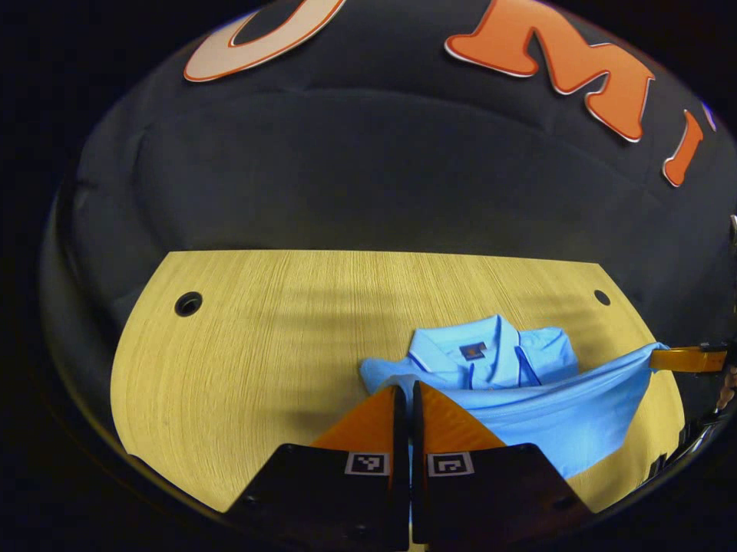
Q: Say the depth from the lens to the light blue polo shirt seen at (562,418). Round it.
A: 17 cm.
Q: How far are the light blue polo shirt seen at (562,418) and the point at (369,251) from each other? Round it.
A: 42 cm.
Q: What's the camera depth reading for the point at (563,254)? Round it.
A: 44 cm.
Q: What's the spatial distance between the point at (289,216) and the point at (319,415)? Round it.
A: 31 cm.
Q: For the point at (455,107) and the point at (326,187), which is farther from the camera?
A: The point at (326,187).
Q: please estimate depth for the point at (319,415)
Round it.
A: 23 cm.
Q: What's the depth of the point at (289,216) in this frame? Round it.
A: 36 cm.
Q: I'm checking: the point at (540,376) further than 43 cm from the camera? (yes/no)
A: No.
